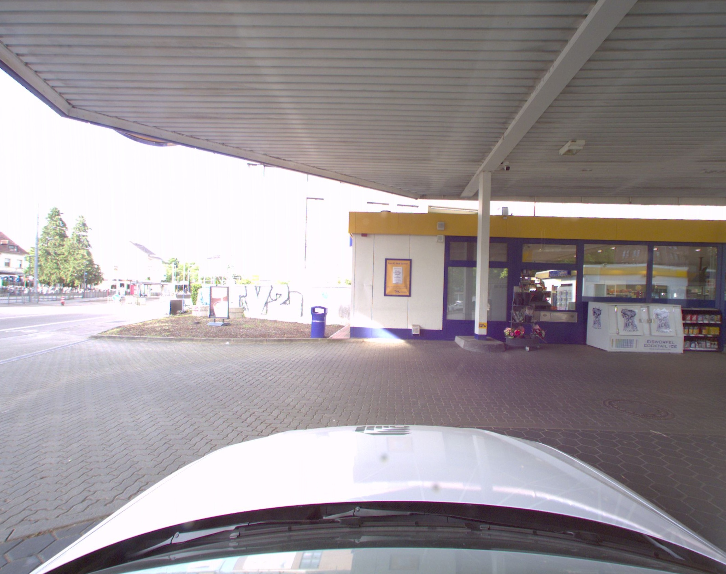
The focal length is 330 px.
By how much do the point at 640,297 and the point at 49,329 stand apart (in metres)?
22.5

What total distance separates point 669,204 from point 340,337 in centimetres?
1117

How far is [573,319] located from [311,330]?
8277mm

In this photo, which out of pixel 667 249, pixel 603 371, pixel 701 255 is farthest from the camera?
pixel 701 255

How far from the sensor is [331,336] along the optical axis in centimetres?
972

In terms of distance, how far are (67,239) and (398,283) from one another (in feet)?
264

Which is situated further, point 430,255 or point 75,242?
point 75,242

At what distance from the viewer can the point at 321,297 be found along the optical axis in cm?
1511

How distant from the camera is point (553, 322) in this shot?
8.98m

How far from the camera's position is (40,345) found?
10353 millimetres

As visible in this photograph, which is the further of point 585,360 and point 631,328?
point 631,328

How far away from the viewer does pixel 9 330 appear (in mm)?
14048

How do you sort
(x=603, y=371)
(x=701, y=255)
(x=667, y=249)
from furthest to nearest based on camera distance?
(x=701, y=255)
(x=667, y=249)
(x=603, y=371)

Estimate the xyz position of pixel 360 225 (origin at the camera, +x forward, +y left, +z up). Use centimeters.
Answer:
(935, 4, 169)

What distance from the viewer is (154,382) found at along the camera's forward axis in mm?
5851

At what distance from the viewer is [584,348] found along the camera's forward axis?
27.1 ft

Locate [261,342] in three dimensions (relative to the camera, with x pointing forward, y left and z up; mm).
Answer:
(9599, 2875, -1575)

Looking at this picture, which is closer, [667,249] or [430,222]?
[430,222]

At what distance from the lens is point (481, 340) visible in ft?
26.6

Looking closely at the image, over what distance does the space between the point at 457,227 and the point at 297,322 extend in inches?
376

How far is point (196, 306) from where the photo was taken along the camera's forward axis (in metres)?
19.5

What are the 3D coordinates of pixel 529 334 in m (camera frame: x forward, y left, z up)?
(7.97, -4.12, -1.17)

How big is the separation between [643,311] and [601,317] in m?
0.92
